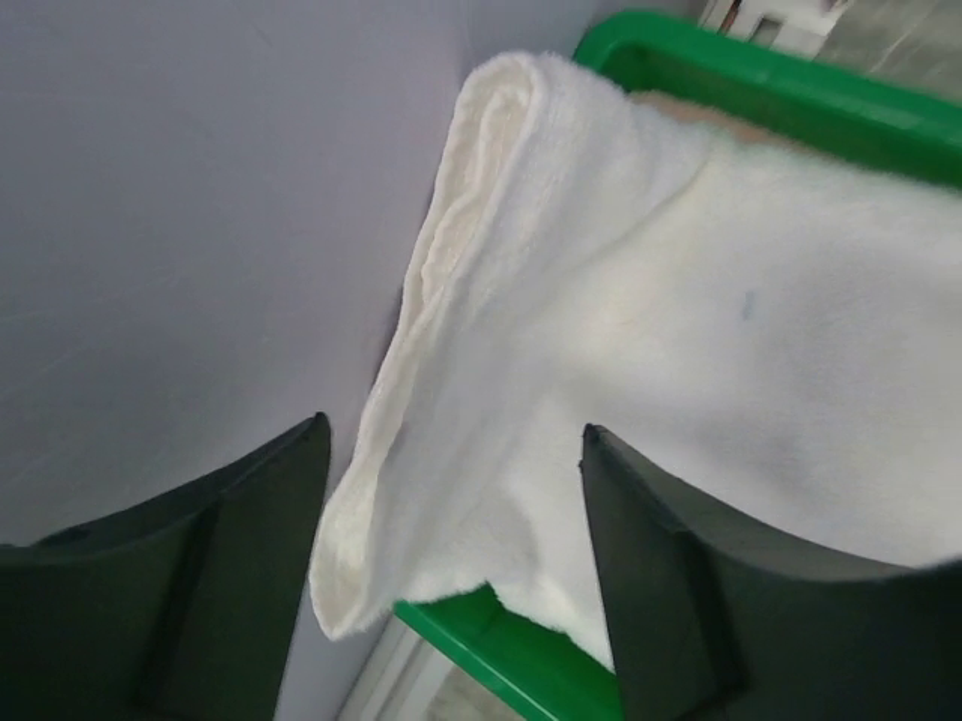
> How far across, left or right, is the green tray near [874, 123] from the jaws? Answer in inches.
I'd say 4.8 in right.
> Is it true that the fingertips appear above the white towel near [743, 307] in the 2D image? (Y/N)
N.
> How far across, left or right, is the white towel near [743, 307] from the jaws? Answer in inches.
I'd say 3.6 in right.
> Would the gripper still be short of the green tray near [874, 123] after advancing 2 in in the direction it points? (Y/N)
Y
